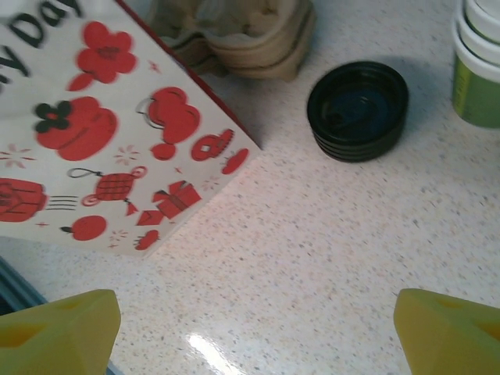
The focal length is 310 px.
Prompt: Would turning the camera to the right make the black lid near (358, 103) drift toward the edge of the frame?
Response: no

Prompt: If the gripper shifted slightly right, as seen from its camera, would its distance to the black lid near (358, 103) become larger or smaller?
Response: smaller

